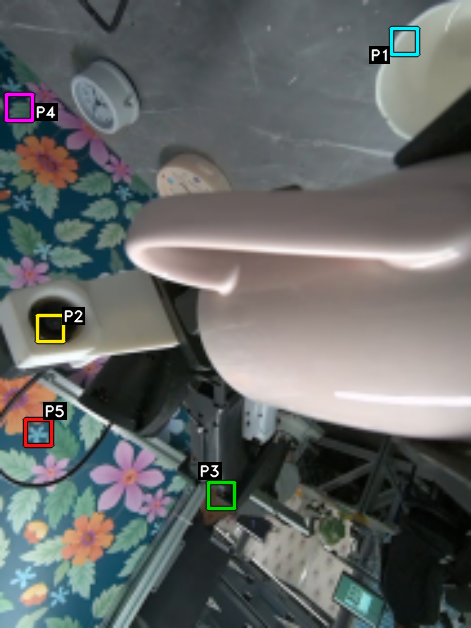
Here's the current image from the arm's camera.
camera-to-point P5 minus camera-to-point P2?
The gap is 437mm.
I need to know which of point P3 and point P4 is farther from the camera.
Point P4 is the farther one.
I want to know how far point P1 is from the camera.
Close to 208mm.
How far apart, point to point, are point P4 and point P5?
~603mm
